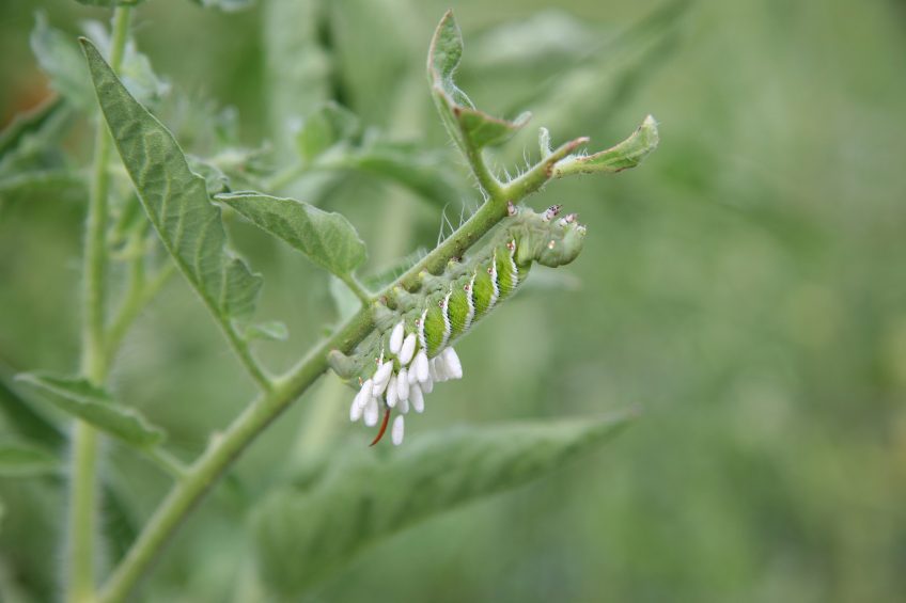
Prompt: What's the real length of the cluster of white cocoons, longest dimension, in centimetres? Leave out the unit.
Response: 1.6

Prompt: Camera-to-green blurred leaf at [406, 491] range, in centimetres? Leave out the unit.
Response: 25.0

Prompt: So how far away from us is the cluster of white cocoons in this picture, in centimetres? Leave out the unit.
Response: 20.1

